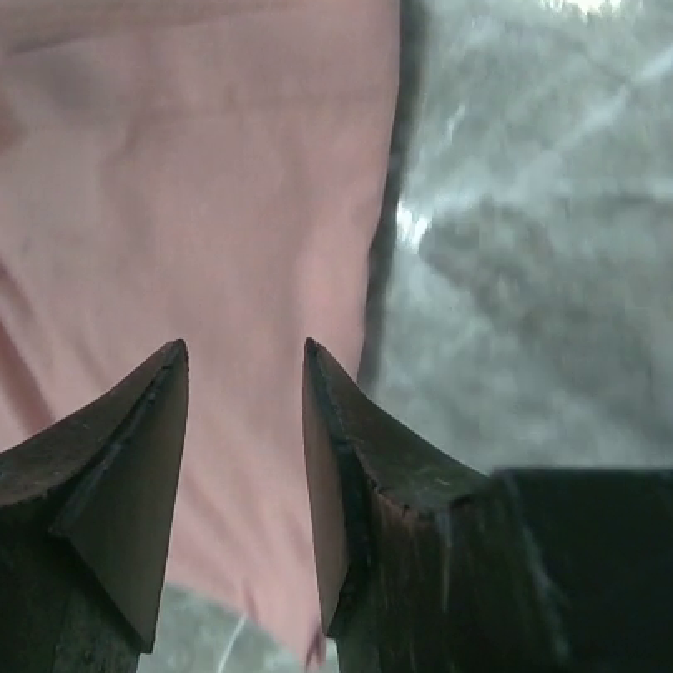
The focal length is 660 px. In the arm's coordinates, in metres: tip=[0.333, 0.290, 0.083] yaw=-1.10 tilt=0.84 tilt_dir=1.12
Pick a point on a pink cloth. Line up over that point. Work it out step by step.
Pink cloth: pixel (140, 77)
Going straight down, the gripper lands at: (367, 296)
Gap right in the picture ≈ -0.074 m
Gap up in the picture ≈ 0.066 m
Picture right, in the arm's axes = (cos(yaw), sin(yaw)) = (cos(-1.10), sin(-1.10)) = (0.454, -0.891)
Picture up, in the arm's axes = (-sin(yaw), cos(yaw)) = (0.891, 0.454)
Move = gap right · picture right + gap up · picture up = -0.074 · (0.454, -0.891) + 0.066 · (0.891, 0.454) = (0.025, 0.096) m
Goal = tip + move = (0.333, 0.290) + (0.025, 0.096) = (0.358, 0.386) m
Distance to move = √(0.025² + 0.096²) = 0.099 m
Lined up before moving (within 0.02 m)? 0.099 ≥ 0.02, so no
